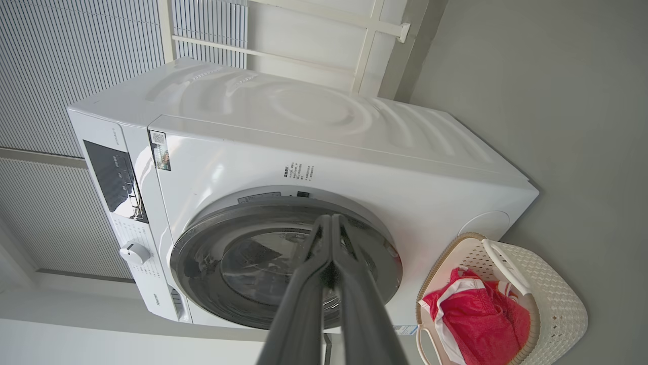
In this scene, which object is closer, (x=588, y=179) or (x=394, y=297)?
(x=588, y=179)

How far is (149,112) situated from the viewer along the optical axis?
1.283ft

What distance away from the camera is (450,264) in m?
0.542

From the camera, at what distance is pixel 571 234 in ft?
1.348

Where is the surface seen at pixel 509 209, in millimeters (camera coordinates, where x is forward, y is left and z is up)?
(475, -361, -13)

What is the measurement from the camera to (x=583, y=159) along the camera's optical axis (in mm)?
404

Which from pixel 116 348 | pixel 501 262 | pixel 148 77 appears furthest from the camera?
pixel 116 348

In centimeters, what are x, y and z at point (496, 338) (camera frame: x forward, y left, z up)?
(41.8, -29.9, -23.4)

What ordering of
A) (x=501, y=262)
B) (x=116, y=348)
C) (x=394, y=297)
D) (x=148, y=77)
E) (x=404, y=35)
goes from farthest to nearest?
(x=116, y=348), (x=404, y=35), (x=394, y=297), (x=148, y=77), (x=501, y=262)

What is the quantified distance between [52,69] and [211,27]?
29.83 inches

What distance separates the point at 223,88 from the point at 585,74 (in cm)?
69.3

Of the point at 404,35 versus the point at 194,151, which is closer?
the point at 194,151

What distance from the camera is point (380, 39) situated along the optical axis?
113.5 centimetres

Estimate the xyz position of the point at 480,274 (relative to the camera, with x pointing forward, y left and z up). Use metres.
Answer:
(0.546, -0.350, -0.158)

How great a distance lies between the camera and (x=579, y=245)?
1.296 ft

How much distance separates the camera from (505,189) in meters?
0.445

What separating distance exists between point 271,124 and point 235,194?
14.1 centimetres

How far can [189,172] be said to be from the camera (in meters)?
0.406

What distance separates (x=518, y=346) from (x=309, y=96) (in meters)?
0.662

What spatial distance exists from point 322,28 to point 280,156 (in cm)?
100.1

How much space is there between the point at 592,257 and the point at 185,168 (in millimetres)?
670

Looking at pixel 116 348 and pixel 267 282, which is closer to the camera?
pixel 267 282

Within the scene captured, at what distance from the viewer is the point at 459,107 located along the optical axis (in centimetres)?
75.3
